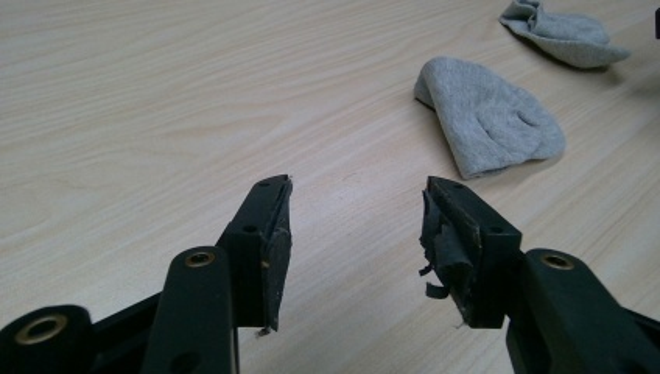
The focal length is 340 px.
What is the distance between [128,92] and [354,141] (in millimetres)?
143

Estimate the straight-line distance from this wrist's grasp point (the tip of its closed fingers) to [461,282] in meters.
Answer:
0.04

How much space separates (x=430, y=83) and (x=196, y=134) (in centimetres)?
14.1

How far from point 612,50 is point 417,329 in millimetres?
263

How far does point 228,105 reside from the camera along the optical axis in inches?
8.25

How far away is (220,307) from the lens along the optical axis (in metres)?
0.06

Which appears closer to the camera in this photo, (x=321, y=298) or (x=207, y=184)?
(x=321, y=298)

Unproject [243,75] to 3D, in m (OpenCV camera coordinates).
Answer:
(-0.059, -0.076, 0.229)

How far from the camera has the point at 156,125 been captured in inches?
7.63

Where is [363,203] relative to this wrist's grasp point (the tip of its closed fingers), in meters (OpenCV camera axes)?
(0.007, 0.001, 0.060)

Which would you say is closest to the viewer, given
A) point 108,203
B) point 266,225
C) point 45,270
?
point 266,225

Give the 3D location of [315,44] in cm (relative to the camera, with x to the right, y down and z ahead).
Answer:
(-1.2, -11.1, 26.1)

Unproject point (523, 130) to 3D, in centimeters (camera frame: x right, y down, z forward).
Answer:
(11.1, -3.3, 19.3)

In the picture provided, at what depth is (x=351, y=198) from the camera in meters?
0.17

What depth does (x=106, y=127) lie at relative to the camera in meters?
0.19

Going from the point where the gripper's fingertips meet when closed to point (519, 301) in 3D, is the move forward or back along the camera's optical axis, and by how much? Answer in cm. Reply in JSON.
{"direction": "back", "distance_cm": 4.2}

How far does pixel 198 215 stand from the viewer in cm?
16.0

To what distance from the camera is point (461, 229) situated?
0.08 metres

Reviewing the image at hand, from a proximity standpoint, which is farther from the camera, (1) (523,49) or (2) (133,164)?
(1) (523,49)

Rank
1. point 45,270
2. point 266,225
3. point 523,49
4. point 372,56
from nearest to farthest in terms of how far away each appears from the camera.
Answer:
point 266,225 → point 45,270 → point 372,56 → point 523,49

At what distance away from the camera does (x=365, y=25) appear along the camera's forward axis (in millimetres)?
286

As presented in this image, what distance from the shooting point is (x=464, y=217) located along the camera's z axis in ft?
0.27

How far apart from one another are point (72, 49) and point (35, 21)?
51mm

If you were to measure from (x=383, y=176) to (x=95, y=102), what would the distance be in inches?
6.96

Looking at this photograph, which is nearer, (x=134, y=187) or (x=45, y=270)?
(x=45, y=270)

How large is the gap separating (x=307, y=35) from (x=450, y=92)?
132 mm

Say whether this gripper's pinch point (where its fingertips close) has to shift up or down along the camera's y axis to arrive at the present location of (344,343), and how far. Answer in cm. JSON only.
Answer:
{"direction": "down", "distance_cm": 5.4}
